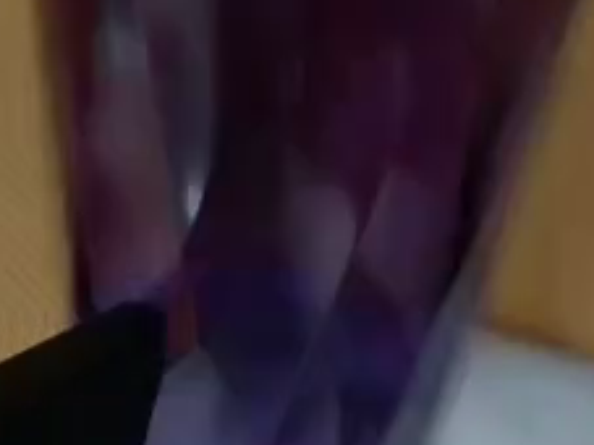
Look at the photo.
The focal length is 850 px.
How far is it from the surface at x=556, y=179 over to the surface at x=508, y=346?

3.6cm

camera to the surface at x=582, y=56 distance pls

15.4cm

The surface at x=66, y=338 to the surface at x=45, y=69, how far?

7.6cm

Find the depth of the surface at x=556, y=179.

16.1cm

